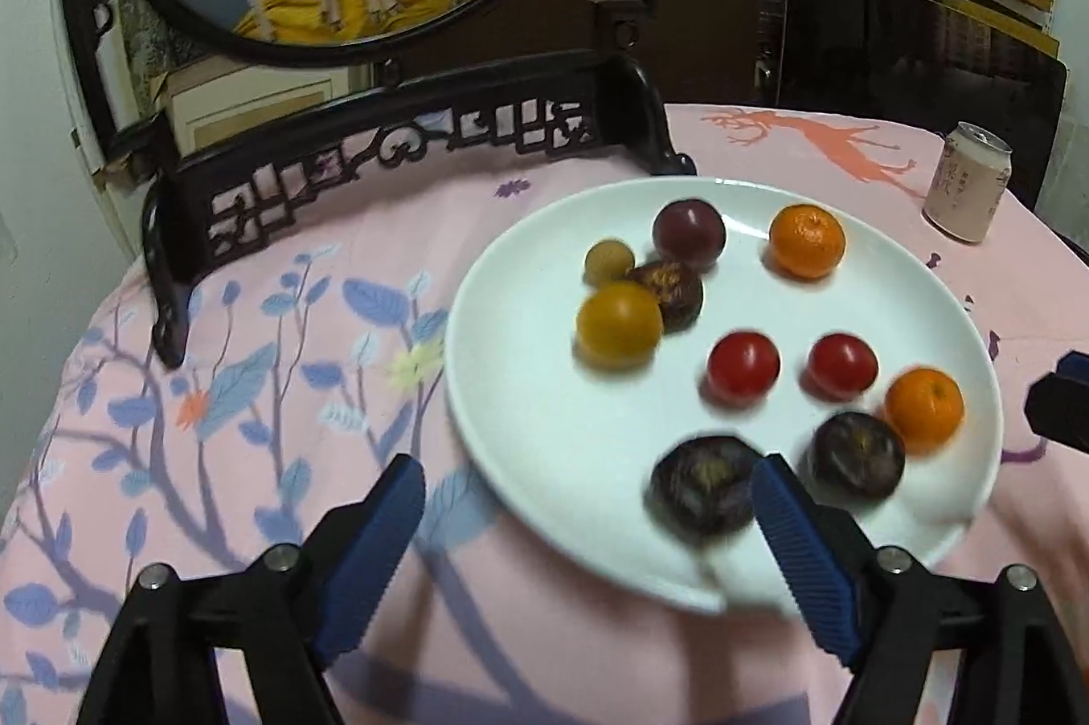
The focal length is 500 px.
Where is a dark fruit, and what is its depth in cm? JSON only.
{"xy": [686, 228], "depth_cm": 25.0}
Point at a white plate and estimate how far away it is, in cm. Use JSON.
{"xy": [570, 441], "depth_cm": 19.1}
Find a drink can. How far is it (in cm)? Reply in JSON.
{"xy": [972, 177], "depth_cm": 28.9}
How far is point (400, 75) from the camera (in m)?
0.273
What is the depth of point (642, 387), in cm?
21.4
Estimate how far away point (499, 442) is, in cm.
16.6
